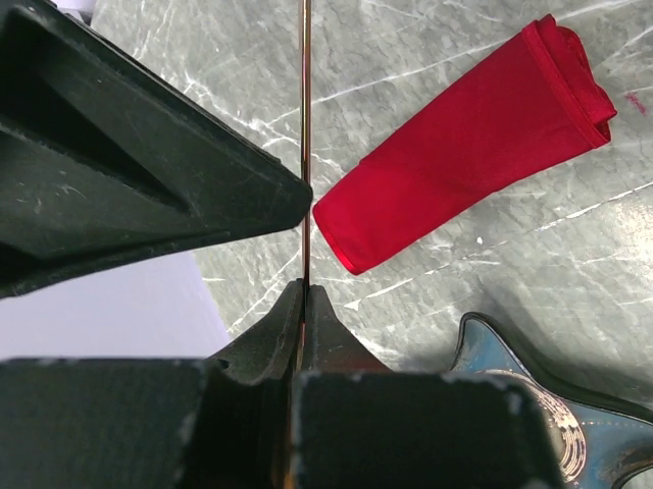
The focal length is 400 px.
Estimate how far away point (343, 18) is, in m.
0.345
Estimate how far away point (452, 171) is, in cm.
29.5
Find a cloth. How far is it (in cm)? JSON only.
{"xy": [529, 109], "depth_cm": 24.5}
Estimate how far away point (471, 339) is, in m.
0.306
